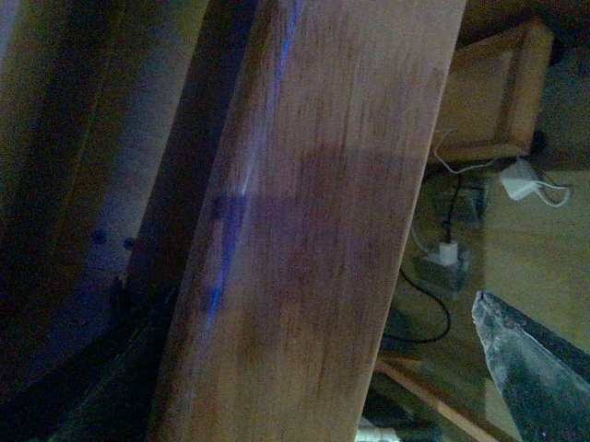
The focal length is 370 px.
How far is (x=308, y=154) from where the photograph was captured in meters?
0.078

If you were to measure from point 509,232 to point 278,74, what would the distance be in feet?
2.572

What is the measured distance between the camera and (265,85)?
7.3 cm

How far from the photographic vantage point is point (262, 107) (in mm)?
73

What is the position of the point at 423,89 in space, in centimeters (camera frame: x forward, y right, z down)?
(8.6, 3.0, -3.2)

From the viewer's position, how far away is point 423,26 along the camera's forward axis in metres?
0.084

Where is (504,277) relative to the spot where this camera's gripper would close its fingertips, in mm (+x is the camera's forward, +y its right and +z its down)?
(616, 404, 80)

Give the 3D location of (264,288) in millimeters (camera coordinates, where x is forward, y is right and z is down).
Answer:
(77, -6, 13)

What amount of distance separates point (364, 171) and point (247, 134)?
0.028 metres

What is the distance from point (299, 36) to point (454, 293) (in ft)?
2.681

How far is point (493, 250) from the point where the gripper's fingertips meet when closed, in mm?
756

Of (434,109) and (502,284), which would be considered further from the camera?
(502,284)

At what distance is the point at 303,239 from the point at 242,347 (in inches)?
1.02

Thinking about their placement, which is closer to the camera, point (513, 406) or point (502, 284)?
point (513, 406)

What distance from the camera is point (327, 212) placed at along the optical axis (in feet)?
0.264

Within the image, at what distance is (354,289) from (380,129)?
0.122 feet

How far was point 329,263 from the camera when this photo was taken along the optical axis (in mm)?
82

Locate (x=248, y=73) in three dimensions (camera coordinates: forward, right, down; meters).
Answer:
(0.073, -0.009, -0.031)

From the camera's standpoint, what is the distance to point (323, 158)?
0.079 meters

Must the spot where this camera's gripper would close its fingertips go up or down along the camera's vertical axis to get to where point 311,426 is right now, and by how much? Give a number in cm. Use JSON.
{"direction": "down", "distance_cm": 2.5}

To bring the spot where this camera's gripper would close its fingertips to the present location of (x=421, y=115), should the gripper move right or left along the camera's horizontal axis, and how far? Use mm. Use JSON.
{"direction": "right", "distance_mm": 21}

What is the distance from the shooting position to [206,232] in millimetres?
73

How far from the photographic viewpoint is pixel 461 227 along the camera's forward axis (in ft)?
2.664
